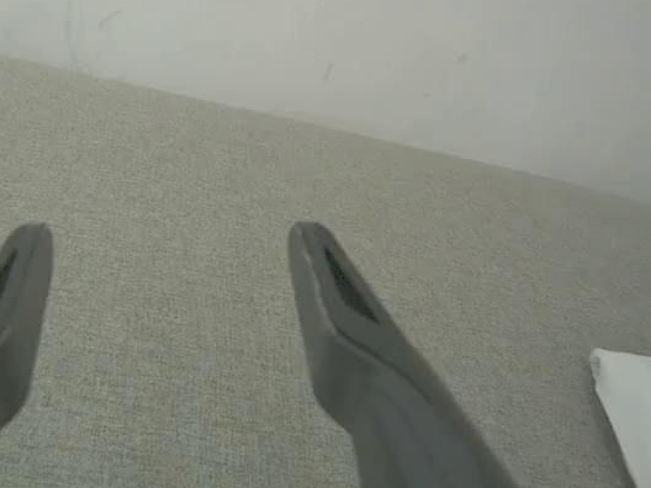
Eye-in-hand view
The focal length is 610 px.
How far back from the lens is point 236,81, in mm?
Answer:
Estimated at 606 mm.
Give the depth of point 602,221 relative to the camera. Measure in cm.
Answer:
About 52.1 cm.
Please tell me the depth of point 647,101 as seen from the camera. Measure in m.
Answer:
0.696 m, roughly.
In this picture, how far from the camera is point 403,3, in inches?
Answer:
Roughly 22.7 in.
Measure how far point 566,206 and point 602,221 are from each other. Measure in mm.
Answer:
Best guess: 29 mm.
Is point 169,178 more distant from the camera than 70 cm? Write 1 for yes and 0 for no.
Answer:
0
